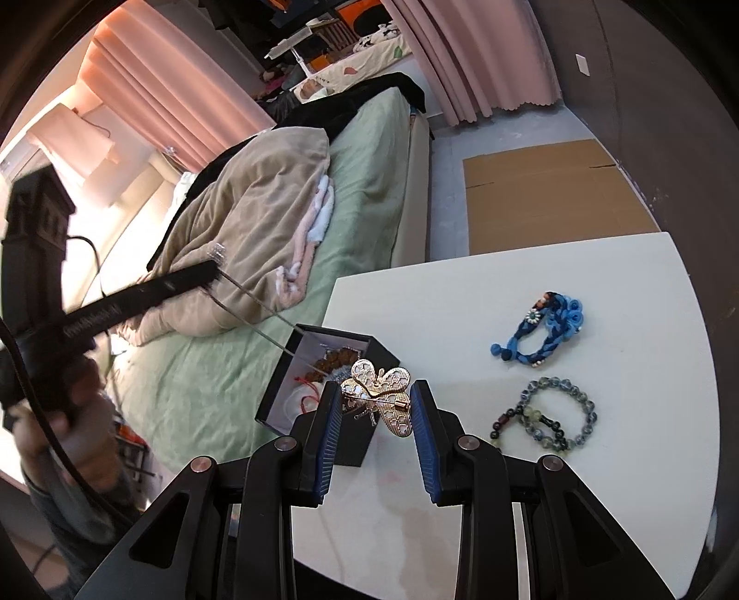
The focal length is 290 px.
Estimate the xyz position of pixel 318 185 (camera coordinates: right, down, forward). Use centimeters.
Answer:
(-12.3, -29.5, 57.9)

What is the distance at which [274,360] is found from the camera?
393mm

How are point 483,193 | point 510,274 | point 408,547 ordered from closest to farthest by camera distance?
point 408,547 → point 510,274 → point 483,193

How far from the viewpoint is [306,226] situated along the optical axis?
0.501 m

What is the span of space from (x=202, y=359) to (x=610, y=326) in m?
0.653

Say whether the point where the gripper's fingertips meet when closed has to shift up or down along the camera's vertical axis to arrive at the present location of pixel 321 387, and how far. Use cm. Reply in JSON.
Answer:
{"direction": "down", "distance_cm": 3.4}

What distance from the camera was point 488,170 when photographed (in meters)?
1.025

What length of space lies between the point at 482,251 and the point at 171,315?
3.063 ft

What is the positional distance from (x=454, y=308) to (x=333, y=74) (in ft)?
5.512

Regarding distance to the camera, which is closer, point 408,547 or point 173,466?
point 408,547

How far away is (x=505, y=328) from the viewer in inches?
9.65

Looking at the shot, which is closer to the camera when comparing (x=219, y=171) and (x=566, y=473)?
(x=566, y=473)

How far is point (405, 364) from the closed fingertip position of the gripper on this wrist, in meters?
0.157

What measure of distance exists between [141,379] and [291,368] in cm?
87.1

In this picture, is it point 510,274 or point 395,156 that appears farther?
point 395,156

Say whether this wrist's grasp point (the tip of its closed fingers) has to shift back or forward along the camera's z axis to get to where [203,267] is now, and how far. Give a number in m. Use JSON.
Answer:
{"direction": "forward", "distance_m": 0.033}

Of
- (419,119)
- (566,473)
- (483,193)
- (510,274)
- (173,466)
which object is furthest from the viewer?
(419,119)

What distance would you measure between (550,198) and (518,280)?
0.815 m

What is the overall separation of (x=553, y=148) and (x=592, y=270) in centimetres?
112.1

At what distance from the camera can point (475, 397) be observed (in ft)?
0.754

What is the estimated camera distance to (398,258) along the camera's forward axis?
2.117 feet

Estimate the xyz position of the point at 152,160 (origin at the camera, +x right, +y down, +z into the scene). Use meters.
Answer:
(-1.847, -1.315, 1.559)

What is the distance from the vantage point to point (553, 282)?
23.7 centimetres

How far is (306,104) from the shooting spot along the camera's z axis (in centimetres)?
97.2

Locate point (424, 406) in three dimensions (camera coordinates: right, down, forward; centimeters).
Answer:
(1.8, 3.1, 9.3)

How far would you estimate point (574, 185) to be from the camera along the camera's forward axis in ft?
2.499

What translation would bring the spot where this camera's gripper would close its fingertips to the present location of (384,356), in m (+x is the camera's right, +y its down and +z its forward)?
(0.009, -0.001, 0.132)
